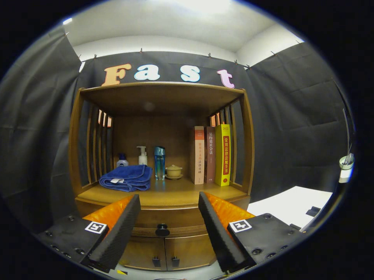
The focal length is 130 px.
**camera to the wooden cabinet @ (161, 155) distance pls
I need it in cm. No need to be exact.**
Looks like 60 cm.

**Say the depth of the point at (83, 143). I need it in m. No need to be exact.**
Its depth is about 0.81 m.

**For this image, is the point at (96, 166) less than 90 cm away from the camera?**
Yes

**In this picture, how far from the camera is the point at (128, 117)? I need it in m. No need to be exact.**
Looks like 0.65 m.

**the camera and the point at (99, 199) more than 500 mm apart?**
No

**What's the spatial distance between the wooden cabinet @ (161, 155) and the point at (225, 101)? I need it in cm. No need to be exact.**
About 41 cm apart.

